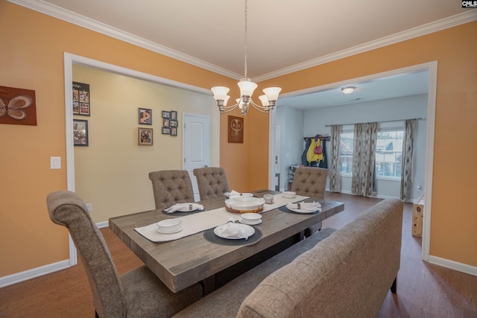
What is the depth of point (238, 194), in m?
2.262
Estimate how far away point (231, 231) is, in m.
1.252
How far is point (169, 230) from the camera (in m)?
1.326
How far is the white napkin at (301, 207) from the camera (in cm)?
184.2
